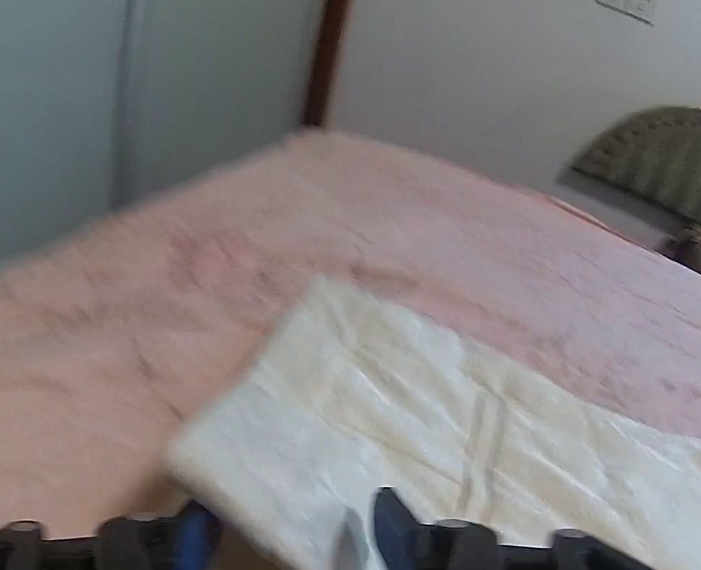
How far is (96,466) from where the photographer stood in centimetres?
18.1

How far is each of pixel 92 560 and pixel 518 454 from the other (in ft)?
0.693

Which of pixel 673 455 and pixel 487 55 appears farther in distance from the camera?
pixel 487 55

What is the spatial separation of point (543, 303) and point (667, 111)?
1.169 meters

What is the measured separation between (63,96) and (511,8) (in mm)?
1167

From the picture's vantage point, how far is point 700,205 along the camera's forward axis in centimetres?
127.4

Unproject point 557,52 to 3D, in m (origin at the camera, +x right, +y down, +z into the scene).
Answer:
(0.566, -0.648, 1.316)

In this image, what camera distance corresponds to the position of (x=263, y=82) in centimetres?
126.5

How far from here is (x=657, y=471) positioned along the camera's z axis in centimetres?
25.8

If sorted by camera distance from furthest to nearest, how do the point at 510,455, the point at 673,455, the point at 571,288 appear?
the point at 571,288, the point at 673,455, the point at 510,455

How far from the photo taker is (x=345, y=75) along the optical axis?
5.045 ft

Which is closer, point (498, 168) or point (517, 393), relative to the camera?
point (517, 393)

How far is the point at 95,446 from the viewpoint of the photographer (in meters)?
0.188

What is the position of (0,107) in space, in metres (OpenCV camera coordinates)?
(-0.432, -0.245, 0.562)

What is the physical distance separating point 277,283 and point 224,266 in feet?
0.114

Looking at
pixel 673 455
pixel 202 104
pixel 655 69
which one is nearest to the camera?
pixel 673 455

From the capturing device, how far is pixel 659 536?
0.223m

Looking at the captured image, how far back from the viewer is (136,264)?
309 mm

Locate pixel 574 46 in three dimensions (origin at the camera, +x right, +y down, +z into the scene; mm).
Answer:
(609, -666, 1292)

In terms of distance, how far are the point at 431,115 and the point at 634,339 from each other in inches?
47.19

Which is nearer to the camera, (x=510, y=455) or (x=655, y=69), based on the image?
(x=510, y=455)

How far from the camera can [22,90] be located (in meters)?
0.588

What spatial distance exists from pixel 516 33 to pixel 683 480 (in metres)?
1.374
